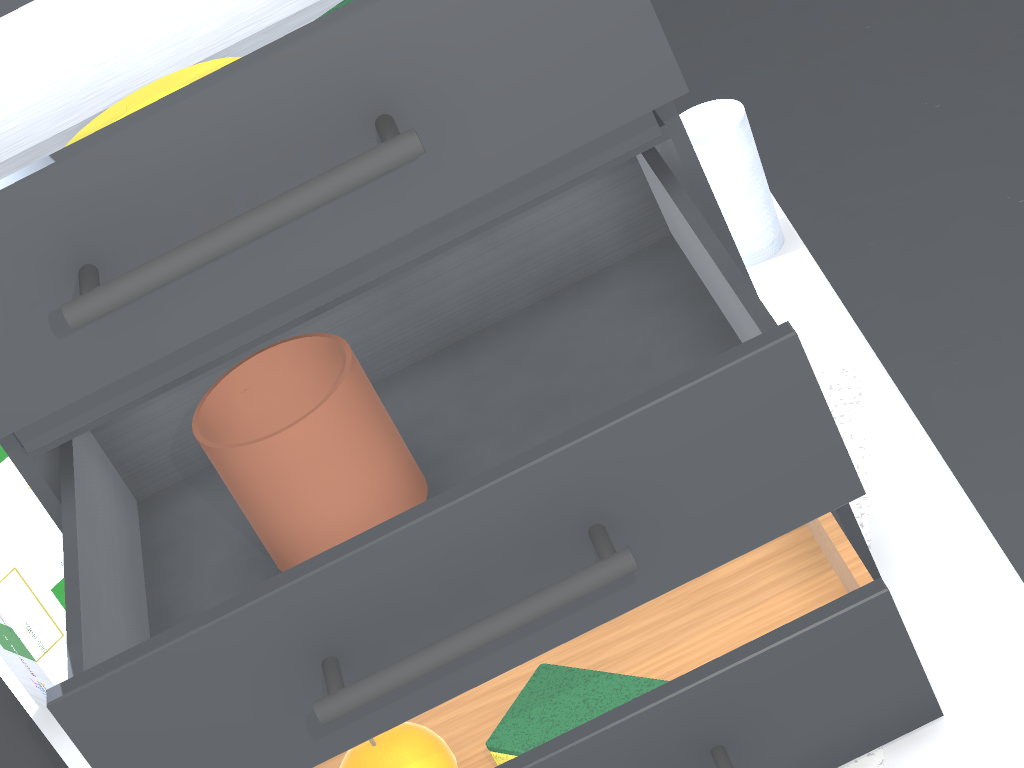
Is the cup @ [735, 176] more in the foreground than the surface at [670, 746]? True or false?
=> false
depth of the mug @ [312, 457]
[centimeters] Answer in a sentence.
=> The distance between the lens and the mug @ [312, 457] is 105.6 centimeters.
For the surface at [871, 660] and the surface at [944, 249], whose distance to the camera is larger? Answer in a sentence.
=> Comparing the surface at [871, 660] with the surface at [944, 249], the object at greater depth is the surface at [944, 249].
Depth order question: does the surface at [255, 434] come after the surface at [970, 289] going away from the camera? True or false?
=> false
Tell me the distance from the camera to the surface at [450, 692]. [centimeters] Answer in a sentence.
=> Seen from the camera, the surface at [450, 692] lies at a depth of 97.6 centimeters.
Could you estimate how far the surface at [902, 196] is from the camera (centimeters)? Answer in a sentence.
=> The distance from the camera to the surface at [902, 196] comes out to 303.5 centimeters.
